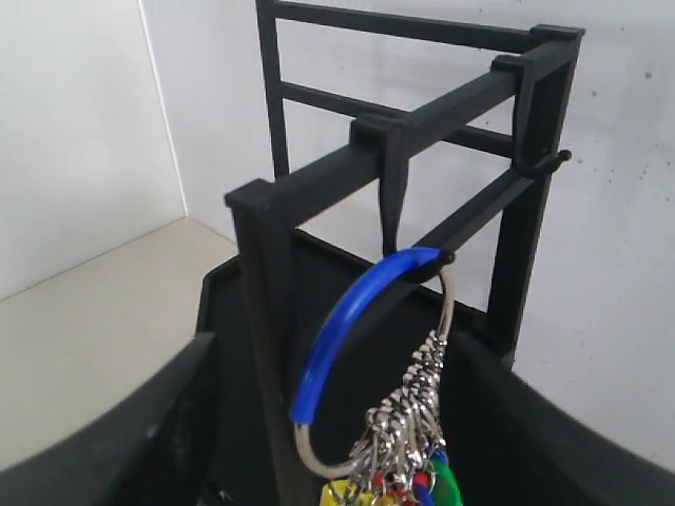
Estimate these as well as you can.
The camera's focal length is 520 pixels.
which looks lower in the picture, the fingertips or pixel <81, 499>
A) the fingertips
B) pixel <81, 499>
B
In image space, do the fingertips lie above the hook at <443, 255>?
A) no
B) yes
A
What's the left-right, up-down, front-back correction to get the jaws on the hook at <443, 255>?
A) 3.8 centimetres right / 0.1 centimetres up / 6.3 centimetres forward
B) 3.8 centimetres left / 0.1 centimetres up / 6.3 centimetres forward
A
